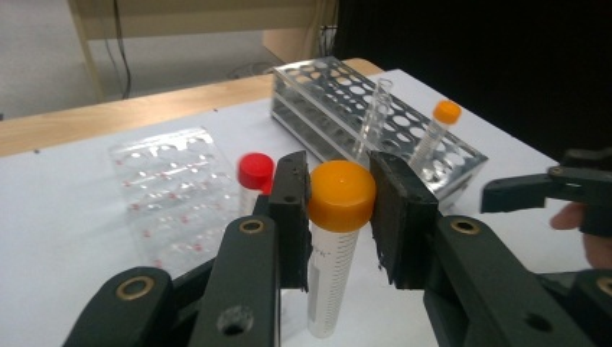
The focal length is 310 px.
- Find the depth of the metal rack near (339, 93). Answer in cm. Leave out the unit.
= 36.5
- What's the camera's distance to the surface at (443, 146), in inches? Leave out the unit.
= 12.5
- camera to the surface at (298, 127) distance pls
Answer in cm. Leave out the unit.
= 39.7
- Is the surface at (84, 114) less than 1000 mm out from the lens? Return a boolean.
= true
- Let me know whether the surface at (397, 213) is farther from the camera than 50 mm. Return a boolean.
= true
